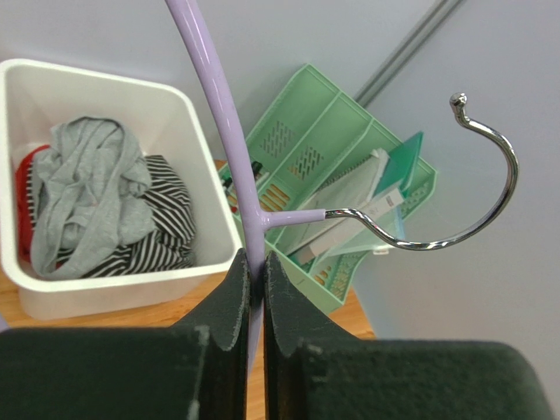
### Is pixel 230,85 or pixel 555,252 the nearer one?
pixel 555,252

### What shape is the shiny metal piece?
It is curved like a hook.

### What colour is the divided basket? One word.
Green

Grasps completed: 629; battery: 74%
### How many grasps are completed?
629 grasps are completed.

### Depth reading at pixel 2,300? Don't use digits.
four hundred seventy-three millimetres

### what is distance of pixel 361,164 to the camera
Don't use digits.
seven hundred thirty-four millimetres

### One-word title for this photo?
Storage

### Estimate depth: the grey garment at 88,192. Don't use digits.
four hundred sixty-one millimetres

